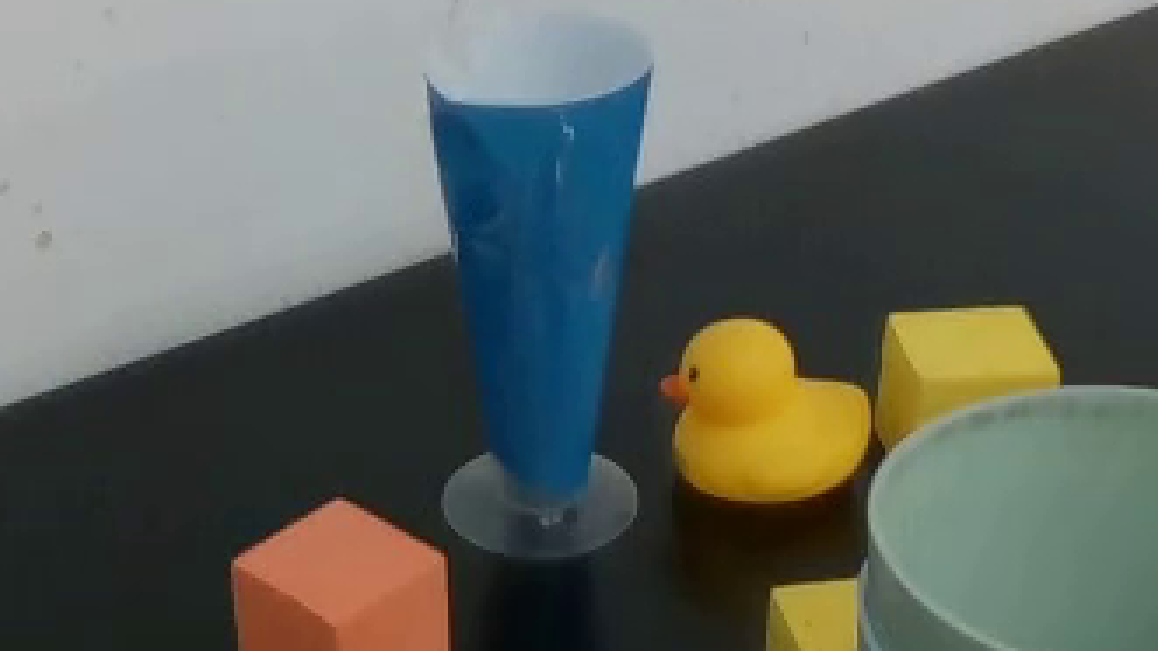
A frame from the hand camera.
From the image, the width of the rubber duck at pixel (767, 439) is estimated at 53 millimeters.
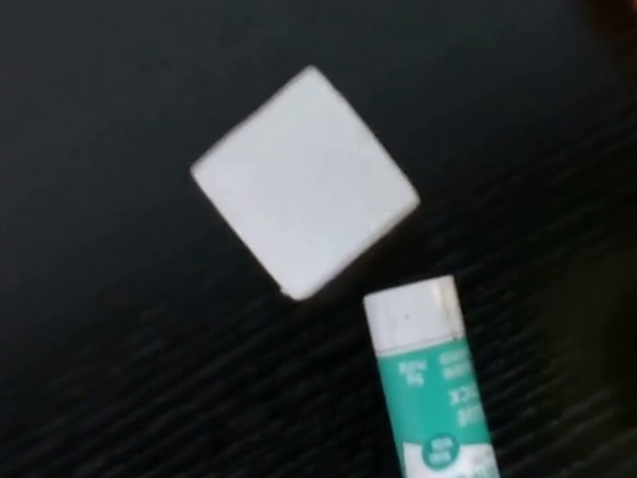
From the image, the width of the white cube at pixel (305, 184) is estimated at 42 millimeters.
